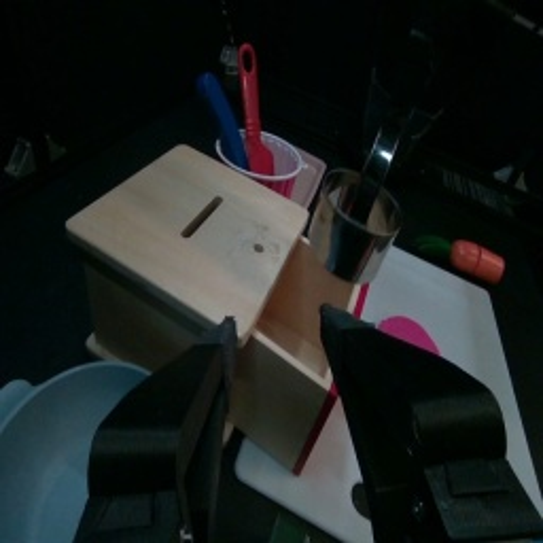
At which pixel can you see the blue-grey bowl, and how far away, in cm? (64, 435), 23.7 centimeters
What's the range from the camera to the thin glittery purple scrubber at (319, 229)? Not visible.
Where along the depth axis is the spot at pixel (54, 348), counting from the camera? About 30.2 centimeters.
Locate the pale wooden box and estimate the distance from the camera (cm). (191, 244), 25.1 centimeters
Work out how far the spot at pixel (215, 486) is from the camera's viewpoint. About 10.4 centimeters.
